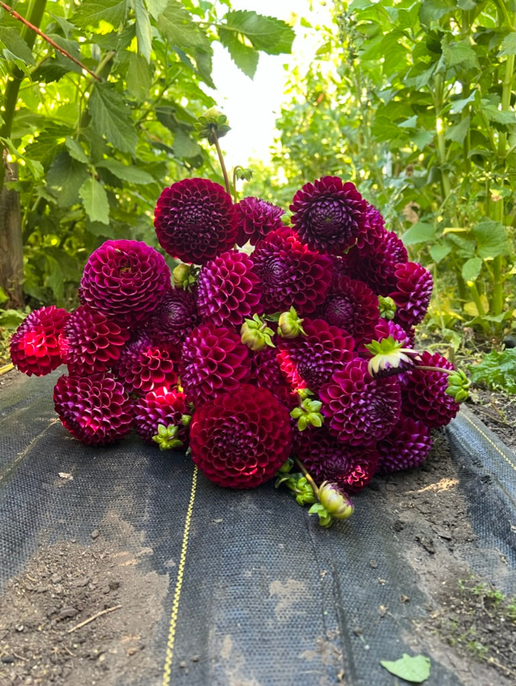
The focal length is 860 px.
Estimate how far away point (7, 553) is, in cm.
59.4
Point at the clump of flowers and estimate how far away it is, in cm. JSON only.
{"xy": [254, 340], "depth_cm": 64.4}
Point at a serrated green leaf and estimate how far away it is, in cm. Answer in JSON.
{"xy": [113, 117], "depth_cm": 93.0}
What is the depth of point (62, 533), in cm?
62.0
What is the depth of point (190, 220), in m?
0.694
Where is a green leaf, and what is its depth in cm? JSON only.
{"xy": [260, 31], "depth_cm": 93.2}
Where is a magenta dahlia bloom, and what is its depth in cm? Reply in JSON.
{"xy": [240, 437], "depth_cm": 62.5}
